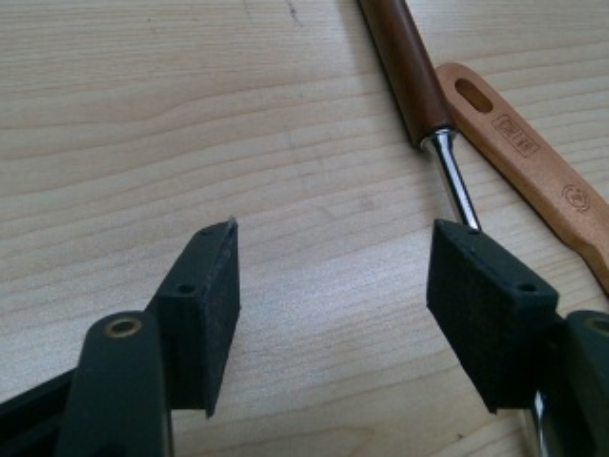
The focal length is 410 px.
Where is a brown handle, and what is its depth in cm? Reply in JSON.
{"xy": [392, 29], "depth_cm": 17.6}
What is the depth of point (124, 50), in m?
0.166
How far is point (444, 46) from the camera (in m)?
0.198
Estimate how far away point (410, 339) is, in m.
0.135
